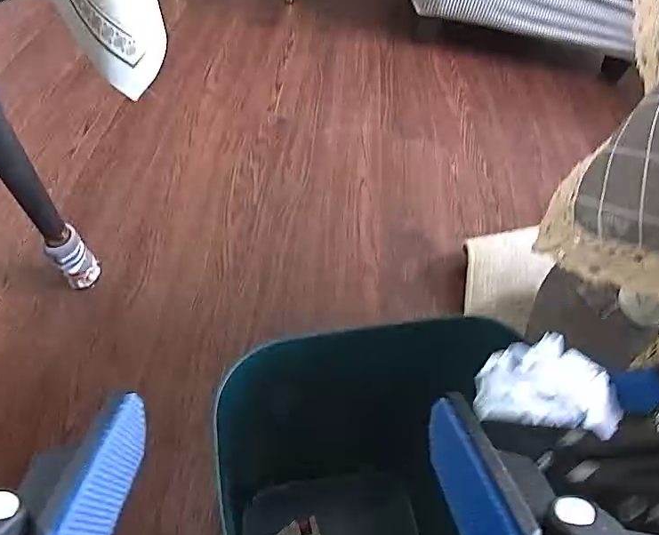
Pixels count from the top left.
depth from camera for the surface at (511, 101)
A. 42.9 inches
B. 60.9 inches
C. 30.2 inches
A
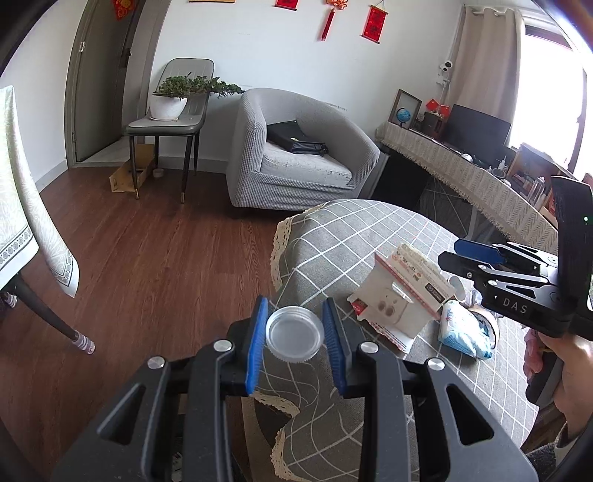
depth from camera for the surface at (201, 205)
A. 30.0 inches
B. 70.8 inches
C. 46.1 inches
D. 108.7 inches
C
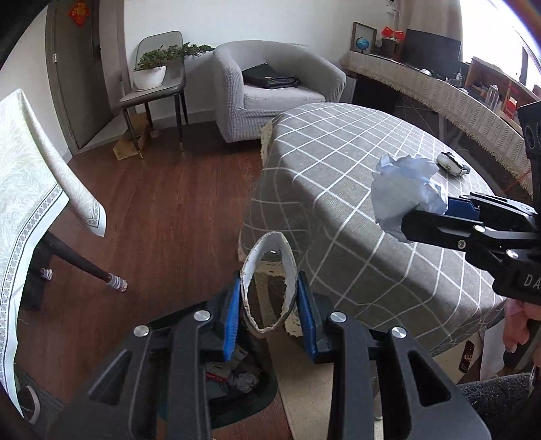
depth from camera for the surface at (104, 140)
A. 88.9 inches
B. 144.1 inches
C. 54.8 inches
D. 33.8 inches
C
